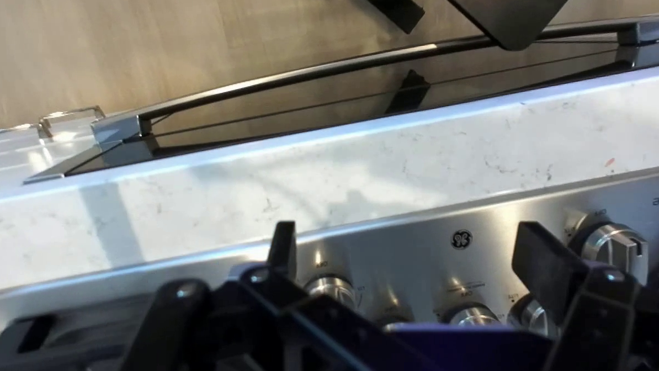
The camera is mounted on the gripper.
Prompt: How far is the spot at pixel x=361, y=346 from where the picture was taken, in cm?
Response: 8.1 cm

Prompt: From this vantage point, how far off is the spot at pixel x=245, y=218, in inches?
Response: 12.0 in

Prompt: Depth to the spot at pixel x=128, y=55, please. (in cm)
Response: 104.5 cm

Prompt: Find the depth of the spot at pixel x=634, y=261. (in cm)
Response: 28.5 cm

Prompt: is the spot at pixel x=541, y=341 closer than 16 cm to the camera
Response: Yes

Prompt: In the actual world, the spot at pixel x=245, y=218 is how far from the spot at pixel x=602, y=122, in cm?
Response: 27.7 cm

